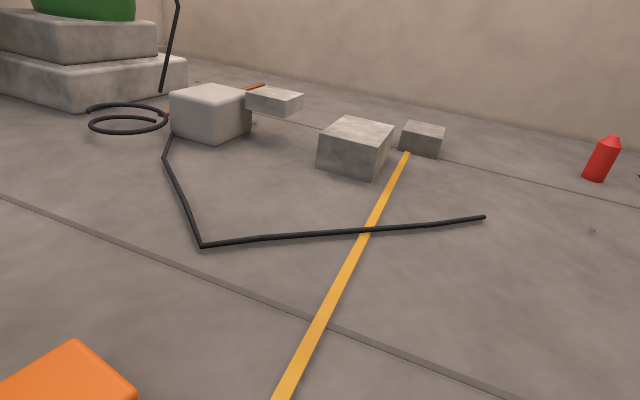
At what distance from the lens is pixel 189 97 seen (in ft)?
4.441

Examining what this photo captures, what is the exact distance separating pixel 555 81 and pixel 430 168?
1332 mm

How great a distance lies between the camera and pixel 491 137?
6.843ft

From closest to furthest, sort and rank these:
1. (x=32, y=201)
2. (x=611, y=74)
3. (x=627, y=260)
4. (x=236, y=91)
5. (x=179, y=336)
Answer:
(x=179, y=336), (x=32, y=201), (x=627, y=260), (x=236, y=91), (x=611, y=74)

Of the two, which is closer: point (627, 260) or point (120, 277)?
point (120, 277)

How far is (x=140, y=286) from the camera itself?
0.737 meters

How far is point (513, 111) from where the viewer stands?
2367 mm

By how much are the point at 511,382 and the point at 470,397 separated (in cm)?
9.7

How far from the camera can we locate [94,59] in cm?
159.3

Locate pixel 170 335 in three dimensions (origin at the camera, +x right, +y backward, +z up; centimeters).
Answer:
(-26.5, -64.5, -24.0)

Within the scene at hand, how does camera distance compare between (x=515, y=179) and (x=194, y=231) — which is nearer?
(x=194, y=231)

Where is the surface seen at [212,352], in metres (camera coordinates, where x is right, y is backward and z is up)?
(-0.185, -0.626, -0.263)

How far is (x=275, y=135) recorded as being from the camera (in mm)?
1633

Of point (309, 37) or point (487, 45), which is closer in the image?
point (487, 45)

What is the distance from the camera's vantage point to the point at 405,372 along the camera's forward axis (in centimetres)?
64.2

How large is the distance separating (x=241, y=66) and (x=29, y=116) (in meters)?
1.736

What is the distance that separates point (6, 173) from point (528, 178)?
1886 millimetres

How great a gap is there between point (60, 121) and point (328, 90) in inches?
65.83

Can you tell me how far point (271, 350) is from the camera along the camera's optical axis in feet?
2.118

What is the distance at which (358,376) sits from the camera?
0.623 meters

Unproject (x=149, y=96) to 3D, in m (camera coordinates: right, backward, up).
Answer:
(-0.862, -1.839, 0.523)

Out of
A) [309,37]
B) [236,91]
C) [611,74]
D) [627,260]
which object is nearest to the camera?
[627,260]

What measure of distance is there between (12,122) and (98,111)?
31.0cm
